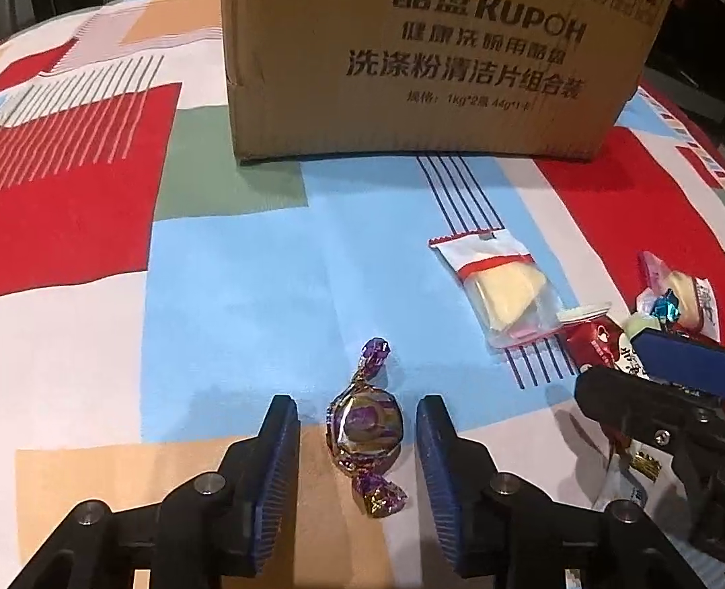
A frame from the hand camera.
What is the range offset of the spot at x=81, y=132 behind the spot at x=53, y=464?
Answer:
10.3 cm.
depth of the spot at x=156, y=358
Answer:
13.4 cm.
Say the depth of the spot at x=595, y=327.
Answer:
14.8 cm.
I'm wondering how far the spot at x=156, y=358 is from the spot at x=81, y=132.
Answer:
18.4 cm.
Looking at this photo, what's the depth of the spot at x=354, y=417?
Answer:
11.5 cm.
From the viewpoint of this shot, is the spot at x=674, y=374 under 20 cm away?
Answer:
Yes.
Find the distance between the spot at x=137, y=138 and the camera.
Answer:
20.5 cm.
